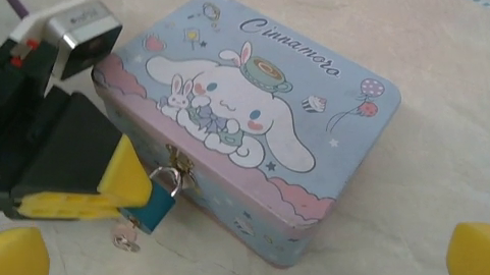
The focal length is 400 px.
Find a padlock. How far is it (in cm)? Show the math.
Pixel: (148, 216)
Edges: (135, 222), (178, 171)
Apparent size = √((178 − 135)² + (222 − 171)²) = 67 px
Actual size ≈ 4.1 cm
Depth = focal length × actual size ÷ apparent size = 400 × 4.1 ÷ 67 = 24.5 cm
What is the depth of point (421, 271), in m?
0.266
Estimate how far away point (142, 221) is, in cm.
22.2
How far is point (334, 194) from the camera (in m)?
0.215
